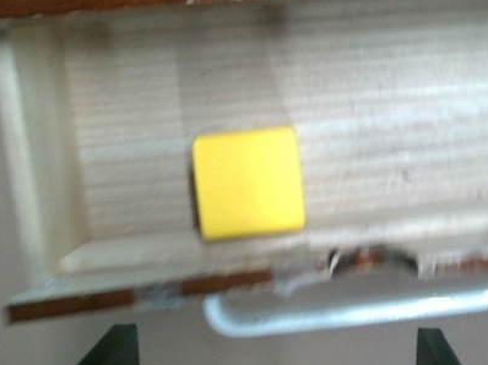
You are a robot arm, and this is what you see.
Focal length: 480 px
Suppose the handle is to be moved into the yellow block at (245, 172)'s column of the photo. Is the needed shift toward the left?
yes

Suppose the yellow block at (245, 172) and the handle swapped positions. From the camera's view, which side of the handle would the yellow block at (245, 172) sit on, right or left?
right

If rows were numbered upward starting from the bottom edge, which of the yellow block at (245, 172) or the handle would be in a lower-numbered row?
the handle

